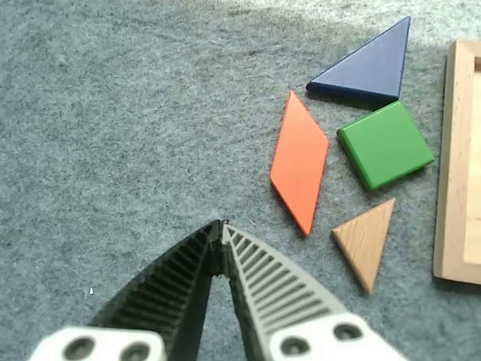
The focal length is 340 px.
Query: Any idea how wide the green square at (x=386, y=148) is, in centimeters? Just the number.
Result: 3.6
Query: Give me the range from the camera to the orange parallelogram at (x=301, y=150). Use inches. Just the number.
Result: 6.7
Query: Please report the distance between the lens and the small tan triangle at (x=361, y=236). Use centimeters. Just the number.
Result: 16.4
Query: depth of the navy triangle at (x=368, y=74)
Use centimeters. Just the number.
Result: 17.6
